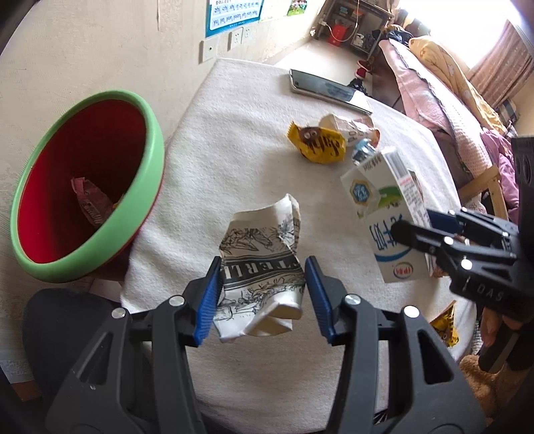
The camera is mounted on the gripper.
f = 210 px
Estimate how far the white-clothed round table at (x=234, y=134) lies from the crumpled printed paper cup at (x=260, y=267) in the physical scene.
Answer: roughly 7.0 inches
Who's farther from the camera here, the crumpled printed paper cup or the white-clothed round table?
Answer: the white-clothed round table
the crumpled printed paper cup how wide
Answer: roughly 1.8 inches
